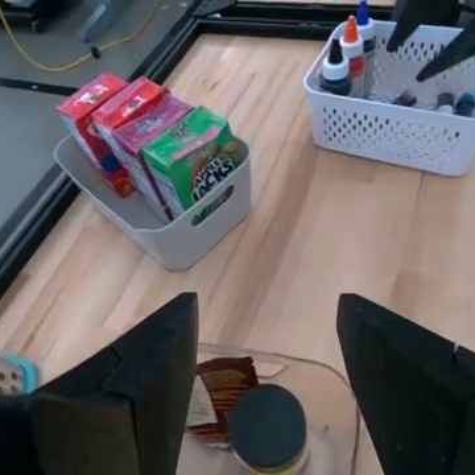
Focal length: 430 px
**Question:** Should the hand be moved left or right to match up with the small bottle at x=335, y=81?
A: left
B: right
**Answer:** B

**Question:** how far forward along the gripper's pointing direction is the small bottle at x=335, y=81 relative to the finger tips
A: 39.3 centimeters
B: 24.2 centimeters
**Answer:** A

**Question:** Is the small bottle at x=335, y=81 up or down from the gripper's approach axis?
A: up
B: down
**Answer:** A

